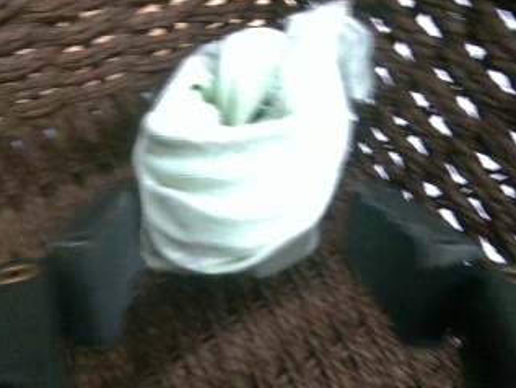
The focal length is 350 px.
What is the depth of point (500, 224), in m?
0.098
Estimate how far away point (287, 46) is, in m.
0.087
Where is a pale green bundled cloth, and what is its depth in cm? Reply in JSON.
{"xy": [241, 168], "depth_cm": 7.6}
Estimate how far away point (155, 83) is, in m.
0.158
